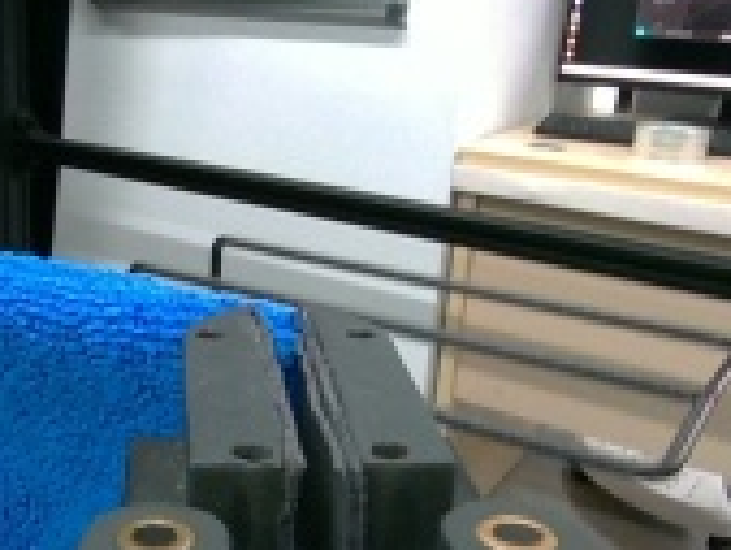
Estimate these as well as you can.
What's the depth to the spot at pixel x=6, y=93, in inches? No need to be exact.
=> Roughly 59 in.
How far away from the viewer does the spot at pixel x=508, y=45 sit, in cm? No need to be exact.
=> Roughly 162 cm.
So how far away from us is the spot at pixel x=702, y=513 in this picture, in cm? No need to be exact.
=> Roughly 183 cm.
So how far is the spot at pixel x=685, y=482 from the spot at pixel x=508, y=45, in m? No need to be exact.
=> Roughly 0.89 m.
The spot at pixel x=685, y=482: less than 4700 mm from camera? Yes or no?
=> Yes.
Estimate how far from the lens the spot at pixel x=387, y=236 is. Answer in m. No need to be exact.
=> Roughly 1.59 m.
